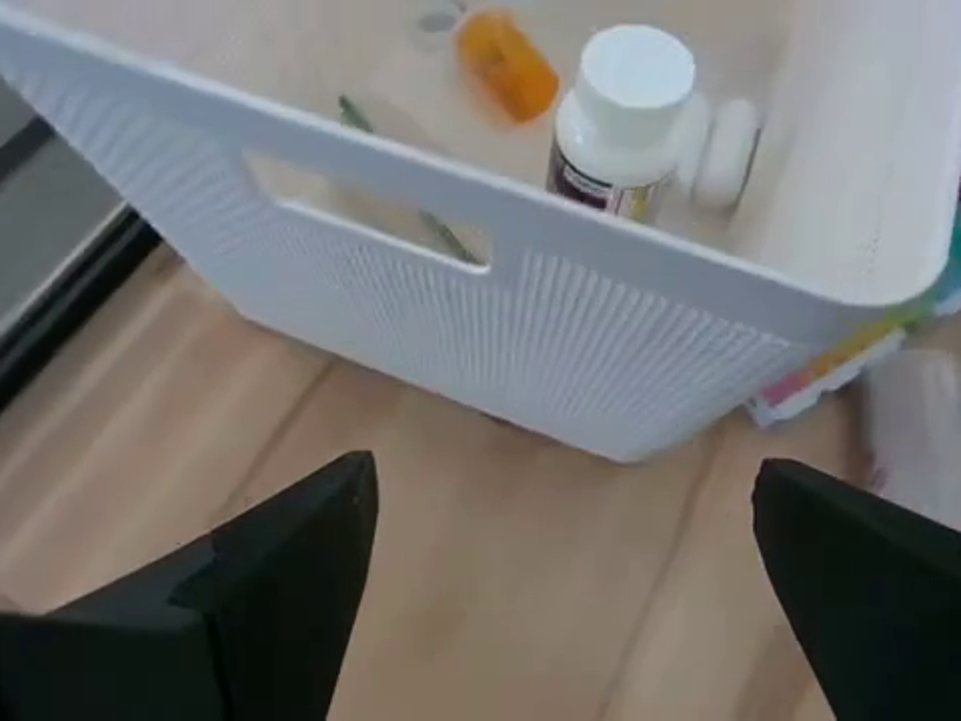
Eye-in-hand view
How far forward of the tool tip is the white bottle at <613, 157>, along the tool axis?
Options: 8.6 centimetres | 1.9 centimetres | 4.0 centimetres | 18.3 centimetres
18.3 centimetres
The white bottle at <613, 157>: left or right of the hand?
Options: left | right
right
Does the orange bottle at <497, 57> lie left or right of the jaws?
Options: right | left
left
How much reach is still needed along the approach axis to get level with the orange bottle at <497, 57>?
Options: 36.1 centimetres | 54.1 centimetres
36.1 centimetres
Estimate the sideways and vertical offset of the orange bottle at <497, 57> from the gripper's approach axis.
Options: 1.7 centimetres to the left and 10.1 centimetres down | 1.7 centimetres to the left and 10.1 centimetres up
1.7 centimetres to the left and 10.1 centimetres up
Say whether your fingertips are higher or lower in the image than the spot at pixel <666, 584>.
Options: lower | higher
higher
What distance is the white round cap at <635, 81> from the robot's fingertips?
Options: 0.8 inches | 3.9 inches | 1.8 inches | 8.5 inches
8.5 inches
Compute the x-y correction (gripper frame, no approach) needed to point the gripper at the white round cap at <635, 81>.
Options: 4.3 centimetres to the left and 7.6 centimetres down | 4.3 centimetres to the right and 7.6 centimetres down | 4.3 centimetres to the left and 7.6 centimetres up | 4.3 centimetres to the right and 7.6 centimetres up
4.3 centimetres to the right and 7.6 centimetres up
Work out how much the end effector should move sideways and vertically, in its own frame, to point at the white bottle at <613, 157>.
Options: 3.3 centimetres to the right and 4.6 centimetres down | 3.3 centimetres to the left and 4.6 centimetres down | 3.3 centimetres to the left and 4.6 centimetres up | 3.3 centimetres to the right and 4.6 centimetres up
3.3 centimetres to the right and 4.6 centimetres up
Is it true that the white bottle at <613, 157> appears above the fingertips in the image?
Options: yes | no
yes
